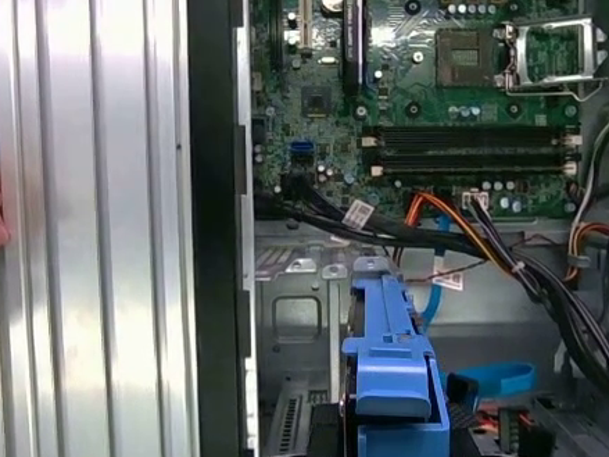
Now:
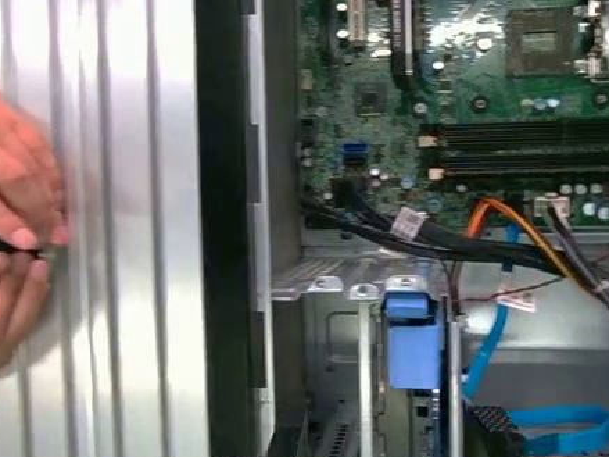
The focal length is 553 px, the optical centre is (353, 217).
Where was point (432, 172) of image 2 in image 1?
[373, 169]
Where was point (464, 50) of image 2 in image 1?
[400, 62]
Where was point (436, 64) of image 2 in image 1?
[376, 73]
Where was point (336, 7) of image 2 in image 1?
[286, 16]
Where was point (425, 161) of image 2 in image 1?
[366, 159]
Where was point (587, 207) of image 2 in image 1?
[503, 201]
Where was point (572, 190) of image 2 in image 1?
[491, 187]
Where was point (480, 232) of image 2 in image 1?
[416, 222]
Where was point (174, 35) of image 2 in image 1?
[120, 31]
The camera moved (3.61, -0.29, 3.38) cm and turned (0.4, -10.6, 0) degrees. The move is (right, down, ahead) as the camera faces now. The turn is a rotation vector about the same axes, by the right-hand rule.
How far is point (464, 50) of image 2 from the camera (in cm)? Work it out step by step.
In image 1: (400, 62)
Lens distortion: small
Without the rotation = (400, 62) rotated by (-0.4, 10.6, 0) degrees = (506, 61)
Shift in x = 506 − 464 = 42 px
Pixels from centre = 506 − 353 = 153 px
Depth = (focal length × move right − pixels from centre × move ahead) ÷ shift = (553 × 3.61 − 153 × 3.38) ÷ 42 = (1996.33 − 517.14) ÷ 42 = 1479.19 ÷ 42 = 35.2 cm
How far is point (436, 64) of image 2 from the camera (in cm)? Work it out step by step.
In image 1: (376, 73)
Lens distortion: small
Without the rotation = (376, 73) rotated by (-0.4, 10.6, 0) degrees = (480, 74)
Shift in x = 480 − 436 = 44 px
Pixels from centre = 480 − 353 = 127 px
Depth = (focal length × move right − pixels from centre × move ahead) ÷ shift = (553 × 3.61 − 127 × 3.38) ÷ 44 = (1996.33 − 429.26) ÷ 44 = 1567.07 ÷ 44 = 35.6 cm
